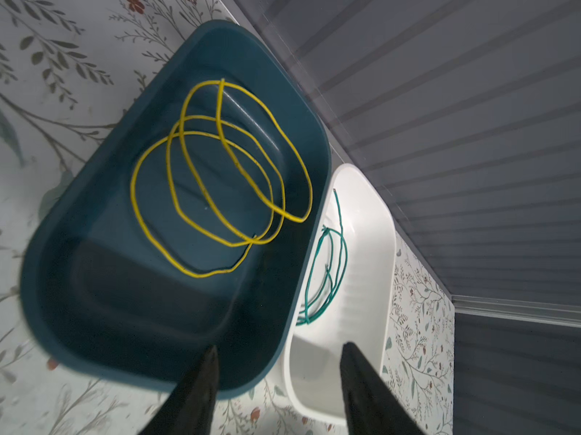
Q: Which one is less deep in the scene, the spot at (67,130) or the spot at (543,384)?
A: the spot at (67,130)
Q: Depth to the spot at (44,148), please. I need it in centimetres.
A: 15.1 centimeters
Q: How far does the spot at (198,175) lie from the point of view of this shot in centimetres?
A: 22.0 centimeters
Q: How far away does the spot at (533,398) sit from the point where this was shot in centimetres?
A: 60.8 centimeters
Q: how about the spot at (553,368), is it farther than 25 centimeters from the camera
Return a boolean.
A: true
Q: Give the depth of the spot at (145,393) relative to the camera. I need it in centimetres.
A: 17.6 centimeters
